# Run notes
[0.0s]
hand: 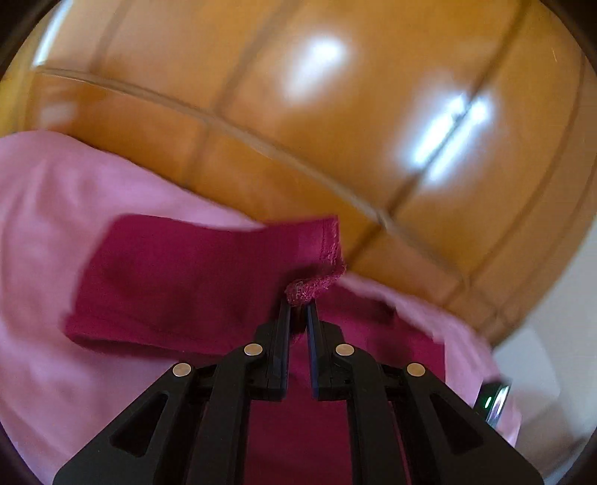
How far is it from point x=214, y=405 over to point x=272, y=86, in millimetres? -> 434 millimeters
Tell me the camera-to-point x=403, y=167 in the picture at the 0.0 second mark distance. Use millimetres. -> 415 millimeters
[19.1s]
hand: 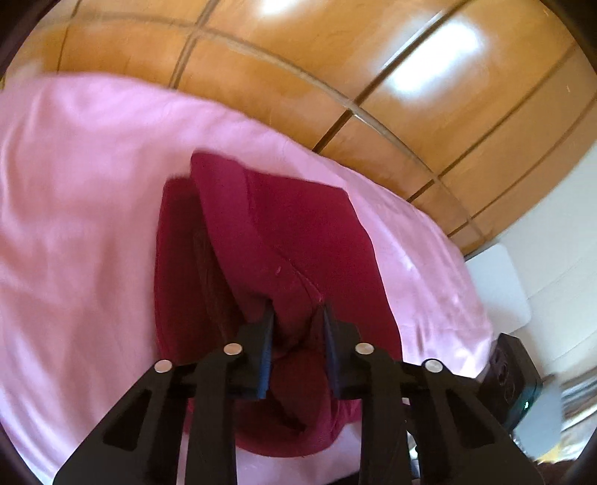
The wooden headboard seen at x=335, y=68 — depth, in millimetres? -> 376 millimeters
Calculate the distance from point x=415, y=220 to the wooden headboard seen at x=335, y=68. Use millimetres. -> 505 millimeters
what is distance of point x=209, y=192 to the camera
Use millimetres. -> 188 millimeters
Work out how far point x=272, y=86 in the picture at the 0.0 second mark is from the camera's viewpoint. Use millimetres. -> 331 millimeters
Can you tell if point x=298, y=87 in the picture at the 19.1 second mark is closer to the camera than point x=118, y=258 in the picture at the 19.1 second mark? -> nope
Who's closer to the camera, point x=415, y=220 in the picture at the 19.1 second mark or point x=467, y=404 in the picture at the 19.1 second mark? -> point x=467, y=404 in the picture at the 19.1 second mark
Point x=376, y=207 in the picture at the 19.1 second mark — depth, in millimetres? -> 513 millimeters
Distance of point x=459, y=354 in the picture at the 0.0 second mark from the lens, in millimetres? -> 537 millimeters
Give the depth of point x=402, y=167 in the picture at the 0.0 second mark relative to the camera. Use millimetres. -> 415 millimeters
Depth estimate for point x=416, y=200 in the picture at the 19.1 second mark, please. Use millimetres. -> 742 millimeters
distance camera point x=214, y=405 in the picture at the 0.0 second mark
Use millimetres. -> 51 millimeters
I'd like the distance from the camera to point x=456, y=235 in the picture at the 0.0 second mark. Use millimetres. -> 501 millimeters
